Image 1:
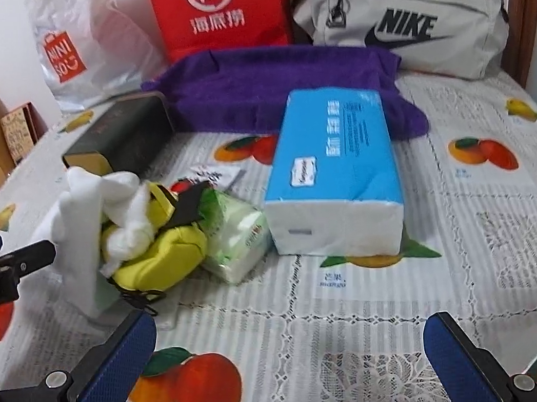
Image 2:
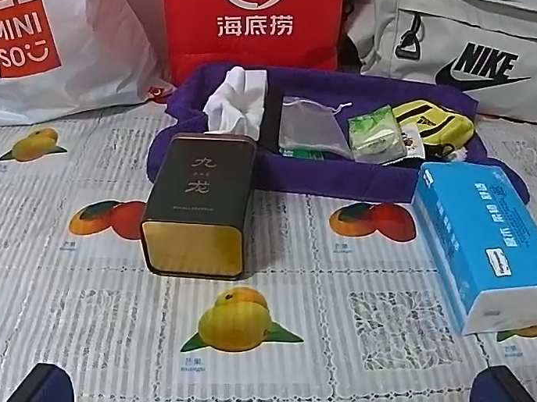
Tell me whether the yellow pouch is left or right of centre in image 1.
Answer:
Left.
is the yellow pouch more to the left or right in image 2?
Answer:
Right.
